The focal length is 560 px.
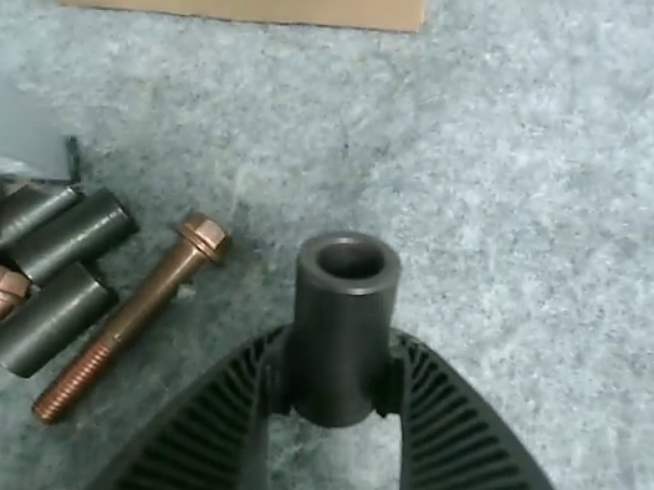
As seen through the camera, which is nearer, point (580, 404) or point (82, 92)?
point (580, 404)

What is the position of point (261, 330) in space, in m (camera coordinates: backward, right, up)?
(-0.170, -0.019, -0.025)

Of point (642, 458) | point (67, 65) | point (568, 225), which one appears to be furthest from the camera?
point (67, 65)

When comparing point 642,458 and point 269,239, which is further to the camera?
point 269,239

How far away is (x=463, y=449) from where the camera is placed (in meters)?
0.089

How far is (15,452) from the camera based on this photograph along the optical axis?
0.165m

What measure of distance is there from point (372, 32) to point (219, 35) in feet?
0.198

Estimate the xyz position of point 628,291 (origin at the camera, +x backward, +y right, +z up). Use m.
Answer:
(-0.164, 0.090, -0.014)

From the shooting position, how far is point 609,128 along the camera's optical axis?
187 millimetres

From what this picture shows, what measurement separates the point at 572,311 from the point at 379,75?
0.353ft

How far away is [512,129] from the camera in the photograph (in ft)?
0.622

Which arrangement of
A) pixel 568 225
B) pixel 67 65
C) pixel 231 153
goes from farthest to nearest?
pixel 67 65 > pixel 231 153 > pixel 568 225

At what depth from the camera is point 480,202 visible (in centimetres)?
17.9

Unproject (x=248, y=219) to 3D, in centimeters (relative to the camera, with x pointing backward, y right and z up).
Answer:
(-18.7, -2.6, 0.8)

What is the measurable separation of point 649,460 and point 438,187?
98 mm

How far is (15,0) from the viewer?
241mm

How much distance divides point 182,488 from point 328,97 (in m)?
0.153

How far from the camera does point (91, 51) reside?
22.5 centimetres

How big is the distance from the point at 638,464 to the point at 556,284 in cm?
5.3

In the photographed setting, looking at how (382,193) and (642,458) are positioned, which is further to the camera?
(382,193)

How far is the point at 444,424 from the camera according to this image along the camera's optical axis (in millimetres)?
95

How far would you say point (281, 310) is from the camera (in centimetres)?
17.2

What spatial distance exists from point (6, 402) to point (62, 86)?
116 millimetres
